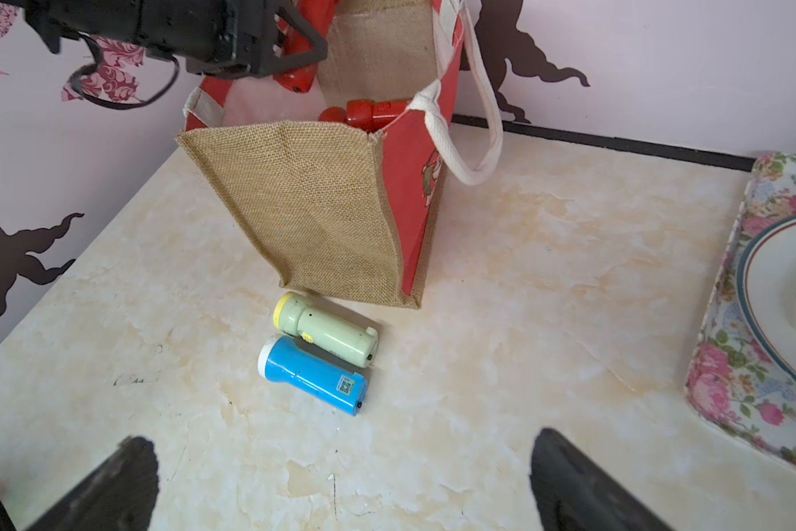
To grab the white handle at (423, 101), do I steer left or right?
Right.

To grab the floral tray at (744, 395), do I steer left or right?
Right.

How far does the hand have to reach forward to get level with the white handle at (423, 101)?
22.3 cm.

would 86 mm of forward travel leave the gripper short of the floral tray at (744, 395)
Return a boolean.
True

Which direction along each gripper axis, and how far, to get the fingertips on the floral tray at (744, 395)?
Right 33.1 cm; down 16.4 cm; forward 17.1 cm.

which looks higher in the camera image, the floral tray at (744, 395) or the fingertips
The floral tray at (744, 395).

